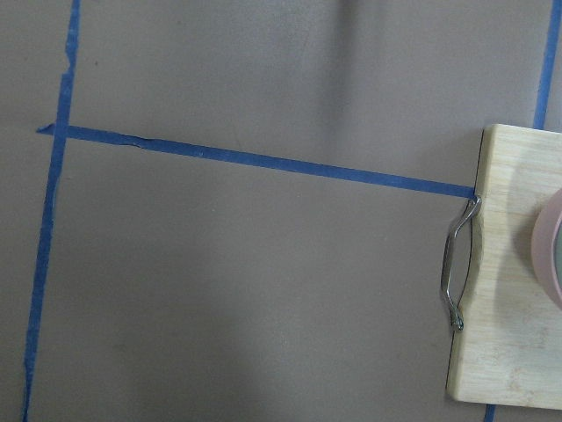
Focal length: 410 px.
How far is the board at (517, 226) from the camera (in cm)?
35.2
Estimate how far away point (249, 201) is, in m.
0.342
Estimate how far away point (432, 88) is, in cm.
34.9
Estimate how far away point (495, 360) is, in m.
0.349
